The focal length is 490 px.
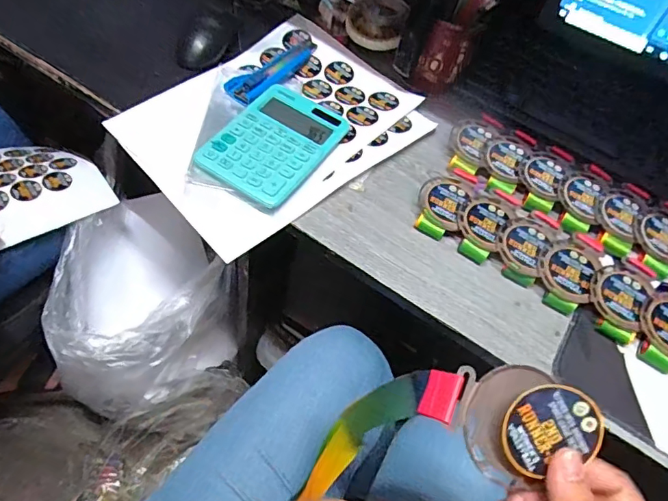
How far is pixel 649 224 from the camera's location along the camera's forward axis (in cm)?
51.6

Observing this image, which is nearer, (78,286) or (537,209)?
(537,209)

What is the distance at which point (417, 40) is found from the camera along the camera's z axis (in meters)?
0.564

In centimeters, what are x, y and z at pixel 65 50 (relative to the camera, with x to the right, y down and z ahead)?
(-31.6, -23.5, 56.2)

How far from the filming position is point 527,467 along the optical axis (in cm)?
25.1

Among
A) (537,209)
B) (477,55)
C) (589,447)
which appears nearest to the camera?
(589,447)

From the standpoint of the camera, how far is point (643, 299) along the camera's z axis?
45.9 cm

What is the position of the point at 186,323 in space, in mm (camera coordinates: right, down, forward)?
(-196, 97, 643)

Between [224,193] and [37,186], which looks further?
[37,186]

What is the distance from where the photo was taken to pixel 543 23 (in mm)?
587

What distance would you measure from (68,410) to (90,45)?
0.697 metres

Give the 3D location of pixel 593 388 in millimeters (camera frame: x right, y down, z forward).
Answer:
(217, 116, 423)

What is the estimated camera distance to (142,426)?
0.755m

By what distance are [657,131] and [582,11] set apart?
0.160 metres

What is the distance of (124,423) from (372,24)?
651 millimetres

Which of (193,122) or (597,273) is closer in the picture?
(597,273)

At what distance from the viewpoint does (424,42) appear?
1.886ft

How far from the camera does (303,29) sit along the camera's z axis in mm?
632

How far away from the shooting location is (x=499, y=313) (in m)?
0.458

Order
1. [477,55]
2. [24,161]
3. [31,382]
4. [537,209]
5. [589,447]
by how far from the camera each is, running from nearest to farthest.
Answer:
[589,447], [537,209], [477,55], [24,161], [31,382]

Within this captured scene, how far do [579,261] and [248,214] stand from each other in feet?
1.041

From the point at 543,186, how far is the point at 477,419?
1.138 feet

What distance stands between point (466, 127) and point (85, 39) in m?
0.470
